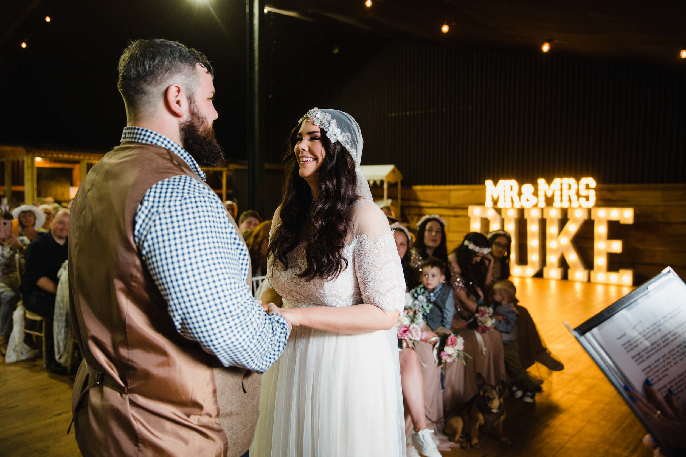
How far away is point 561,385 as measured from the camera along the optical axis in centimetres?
387

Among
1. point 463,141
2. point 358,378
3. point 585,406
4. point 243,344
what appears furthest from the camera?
point 463,141

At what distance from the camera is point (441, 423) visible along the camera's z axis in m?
3.03

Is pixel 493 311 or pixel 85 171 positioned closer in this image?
pixel 493 311

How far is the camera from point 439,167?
1148 cm

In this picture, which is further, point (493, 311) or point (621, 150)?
point (621, 150)

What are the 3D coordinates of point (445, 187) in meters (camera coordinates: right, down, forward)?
(2.44, -0.98, 11.15)

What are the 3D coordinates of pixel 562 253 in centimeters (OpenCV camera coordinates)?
(432, 50, 920)

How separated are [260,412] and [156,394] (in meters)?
0.91

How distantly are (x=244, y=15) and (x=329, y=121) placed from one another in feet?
27.4

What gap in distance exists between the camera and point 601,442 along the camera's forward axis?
9.56ft

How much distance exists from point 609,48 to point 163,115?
7.40 meters

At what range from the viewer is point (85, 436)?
1135 millimetres

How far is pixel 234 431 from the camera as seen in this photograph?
115 cm

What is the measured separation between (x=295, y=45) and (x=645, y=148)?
345 inches

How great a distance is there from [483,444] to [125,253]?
8.71ft

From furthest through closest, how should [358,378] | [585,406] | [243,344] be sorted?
[585,406], [358,378], [243,344]

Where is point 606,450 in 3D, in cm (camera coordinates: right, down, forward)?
(158, 133, 282)

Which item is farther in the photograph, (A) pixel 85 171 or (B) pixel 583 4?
(A) pixel 85 171

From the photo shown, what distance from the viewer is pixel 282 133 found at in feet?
46.8

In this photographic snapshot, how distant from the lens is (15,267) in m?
4.86

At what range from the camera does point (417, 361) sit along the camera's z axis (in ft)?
8.75

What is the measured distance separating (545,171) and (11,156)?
11.0 m
